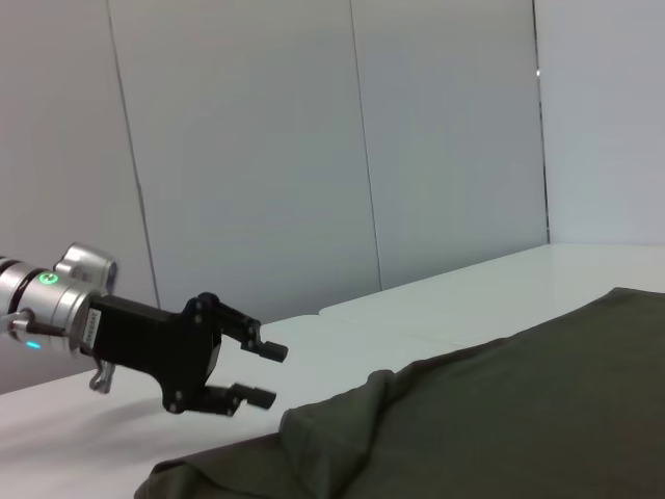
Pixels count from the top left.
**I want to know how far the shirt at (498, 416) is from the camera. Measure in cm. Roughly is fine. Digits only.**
50

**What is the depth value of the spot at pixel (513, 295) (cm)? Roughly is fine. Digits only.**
92

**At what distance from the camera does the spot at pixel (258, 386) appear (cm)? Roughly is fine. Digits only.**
67

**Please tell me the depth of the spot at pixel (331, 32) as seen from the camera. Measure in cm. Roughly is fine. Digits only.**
108

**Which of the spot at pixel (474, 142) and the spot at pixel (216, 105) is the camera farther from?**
spot at pixel (474, 142)

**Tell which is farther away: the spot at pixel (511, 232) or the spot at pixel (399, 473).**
spot at pixel (511, 232)

